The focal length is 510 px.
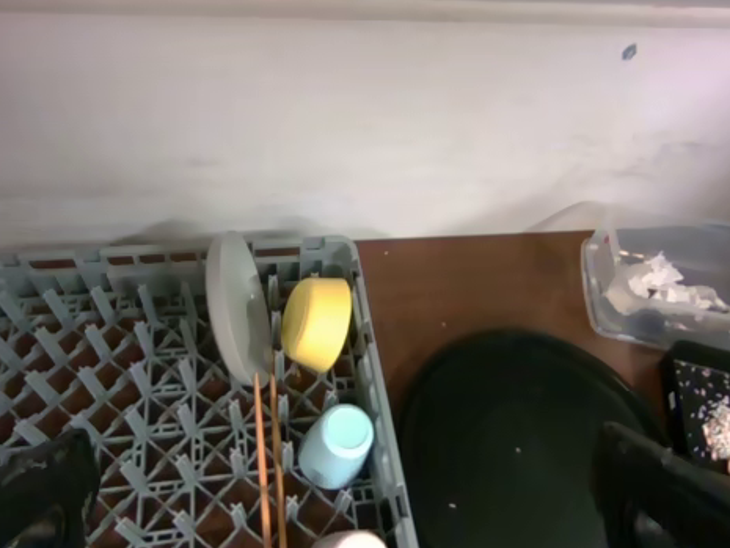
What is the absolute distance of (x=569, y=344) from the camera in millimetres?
732

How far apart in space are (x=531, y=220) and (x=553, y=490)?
1.408 feet

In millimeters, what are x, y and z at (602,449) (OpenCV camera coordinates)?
(44, 33, 95)

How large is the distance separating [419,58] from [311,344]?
34.5 centimetres

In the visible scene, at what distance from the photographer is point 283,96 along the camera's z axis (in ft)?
1.92

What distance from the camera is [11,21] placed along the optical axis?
465mm

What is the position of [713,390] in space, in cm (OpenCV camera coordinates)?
(49.8, 16.6, 73.9)

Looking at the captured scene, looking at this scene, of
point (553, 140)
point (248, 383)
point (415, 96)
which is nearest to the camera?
point (248, 383)

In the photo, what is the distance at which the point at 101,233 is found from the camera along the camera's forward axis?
2.335 feet

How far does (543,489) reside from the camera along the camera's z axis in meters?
0.62

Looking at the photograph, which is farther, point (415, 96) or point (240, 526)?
point (415, 96)

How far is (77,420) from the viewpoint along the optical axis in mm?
538

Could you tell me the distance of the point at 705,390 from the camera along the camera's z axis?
29.02 inches

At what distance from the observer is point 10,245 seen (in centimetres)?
70.0

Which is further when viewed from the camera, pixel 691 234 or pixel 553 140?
pixel 691 234

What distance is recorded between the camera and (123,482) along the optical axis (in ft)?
1.80

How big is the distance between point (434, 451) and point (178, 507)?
0.993ft

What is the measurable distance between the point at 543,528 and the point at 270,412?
13.63 inches

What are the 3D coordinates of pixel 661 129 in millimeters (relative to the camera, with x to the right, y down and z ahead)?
(422, -206, 734)

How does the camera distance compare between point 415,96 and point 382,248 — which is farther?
point 382,248

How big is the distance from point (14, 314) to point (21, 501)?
26.97 inches

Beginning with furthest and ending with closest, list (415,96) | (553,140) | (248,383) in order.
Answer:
(553,140)
(415,96)
(248,383)

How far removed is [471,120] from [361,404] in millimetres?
387
